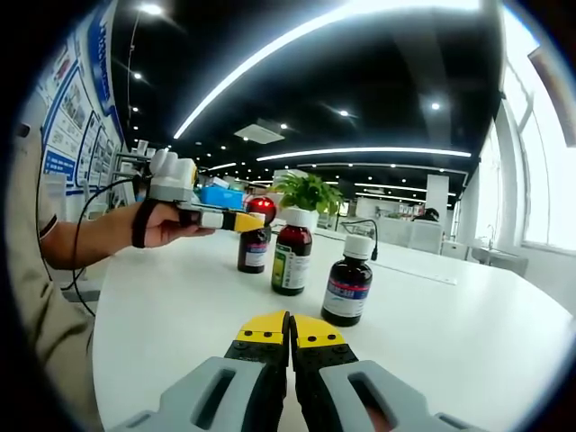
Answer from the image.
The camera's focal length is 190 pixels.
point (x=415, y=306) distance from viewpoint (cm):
23.2
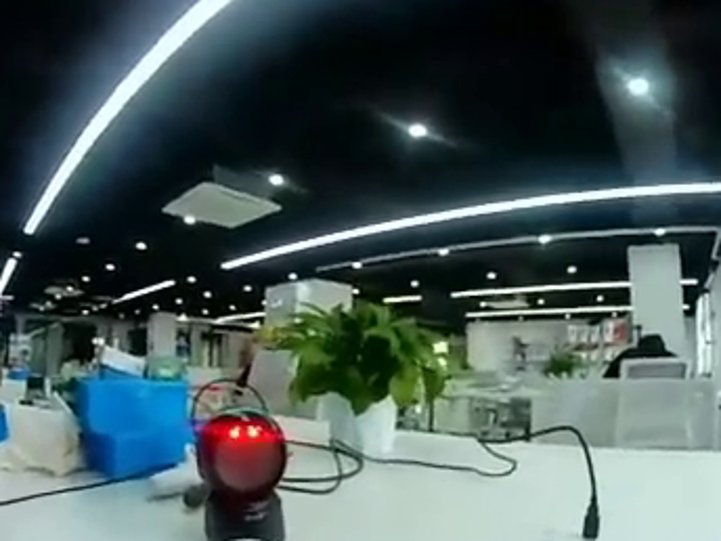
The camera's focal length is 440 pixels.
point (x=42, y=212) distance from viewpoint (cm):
400.6
